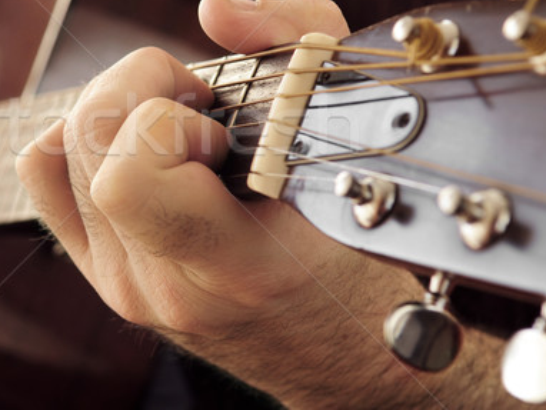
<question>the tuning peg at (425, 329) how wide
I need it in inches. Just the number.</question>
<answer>0.7</answer>
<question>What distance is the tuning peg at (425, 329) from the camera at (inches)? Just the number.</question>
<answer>10.2</answer>
